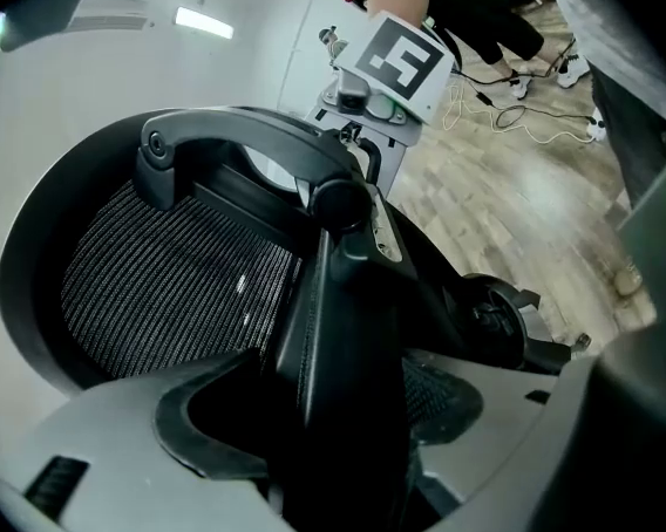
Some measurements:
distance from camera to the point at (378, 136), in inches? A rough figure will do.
It's roughly 6 in from the lens.
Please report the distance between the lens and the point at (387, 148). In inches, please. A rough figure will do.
6 in, roughly.
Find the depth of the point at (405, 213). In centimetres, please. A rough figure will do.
Estimated at 236 cm.
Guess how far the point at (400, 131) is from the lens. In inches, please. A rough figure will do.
The camera is 6 in from the point at (400, 131).
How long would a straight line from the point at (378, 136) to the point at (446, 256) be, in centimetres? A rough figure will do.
About 169 cm, straight-line.
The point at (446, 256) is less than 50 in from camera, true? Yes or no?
no
